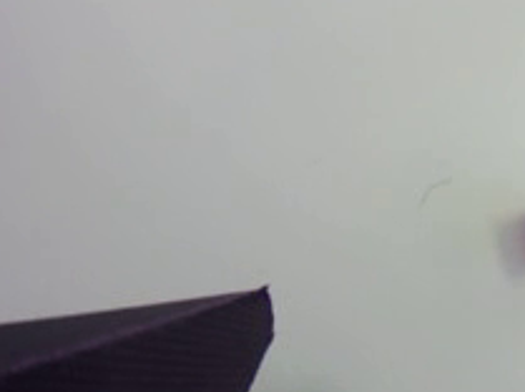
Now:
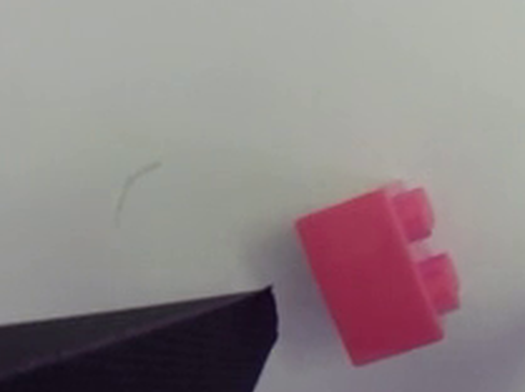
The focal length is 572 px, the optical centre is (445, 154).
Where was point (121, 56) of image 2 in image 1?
[434, 123]
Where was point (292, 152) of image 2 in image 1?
out of view
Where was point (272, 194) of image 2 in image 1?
[513, 202]
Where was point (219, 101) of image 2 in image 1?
[491, 155]
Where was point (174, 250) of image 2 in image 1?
[455, 225]
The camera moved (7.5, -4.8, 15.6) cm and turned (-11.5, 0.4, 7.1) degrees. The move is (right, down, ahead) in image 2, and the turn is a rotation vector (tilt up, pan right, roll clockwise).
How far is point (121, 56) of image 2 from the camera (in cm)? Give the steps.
In image 1: (434, 123)
Lens distortion: too large to triangulate
Depth by eye ~ 13.7 cm
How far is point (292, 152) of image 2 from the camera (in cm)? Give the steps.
In image 1: out of view, so can't triangulate
Depth by eye ~ 13.6 cm
